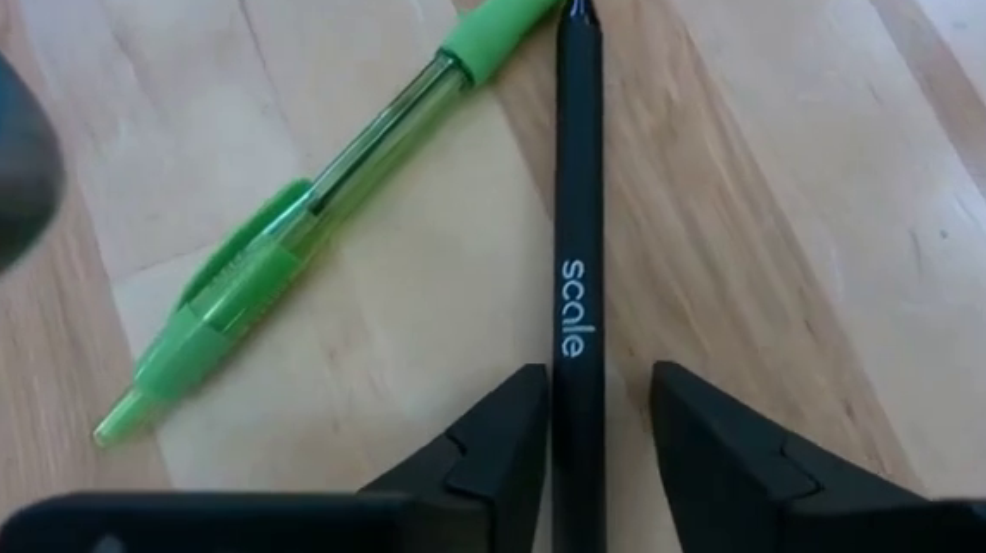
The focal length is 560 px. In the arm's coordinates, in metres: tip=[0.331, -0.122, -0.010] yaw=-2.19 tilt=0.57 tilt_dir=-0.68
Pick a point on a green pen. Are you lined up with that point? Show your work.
Green pen: at (290, 252)
Going straight down, the gripper lands at: (601, 390)
Gap right in the image ≈ -0.060 m
Gap up in the image ≈ 0.026 m
Image right, in the arm's axes = (cos(yaw), sin(yaw)) = (cos(-2.19), sin(-2.19)) = (-0.580, -0.814)
Image up, in the arm's axes = (-sin(yaw), cos(yaw)) = (0.814, -0.580)
Move = gap right × image right + gap up × image up = -0.060 × (-0.580, -0.814) + 0.026 × (0.814, -0.580) = (0.056, 0.034) m
Target = tip + move = (0.331, -0.122) + (0.056, 0.034) = (0.387, -0.088) m
Distance to move = √(0.056² + 0.034²) = 0.066 m
Lined up (within 0.02 m)? 0.066 ≥ 0.02, so no
